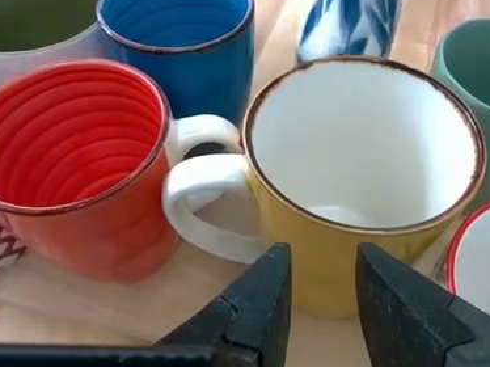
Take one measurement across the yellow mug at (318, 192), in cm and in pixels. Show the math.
Physical size ≈ 12.4 cm
Opposite edges: (241, 261), (441, 84)
Size in the image = √((441 − 241)² + (261 − 84)²) = 267 px
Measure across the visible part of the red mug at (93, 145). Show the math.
Physical size ≈ 9.1 cm
Opposite edges: (28, 248), (140, 72)
Size in the image = √((140 − 28)² + (248 − 72)²) = 209 px
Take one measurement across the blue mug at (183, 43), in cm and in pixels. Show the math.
Physical size ≈ 7.7 cm
Opposite edges: (108, 43), (253, 43)
Size in the image = 253 − 108 = 145 px
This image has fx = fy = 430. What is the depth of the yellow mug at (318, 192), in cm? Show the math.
Distance from the camera = focal length × physical size / size in the image = 430 × 12.4 / 267 = 20.0 cm
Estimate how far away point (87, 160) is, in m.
0.231
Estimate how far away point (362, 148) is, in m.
0.209
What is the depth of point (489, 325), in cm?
6.4
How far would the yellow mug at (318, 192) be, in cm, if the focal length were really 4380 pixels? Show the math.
Distance from the camera = focal length × physical size / size in the image = 4380 × 12.4 / 267 = 203.4 cm
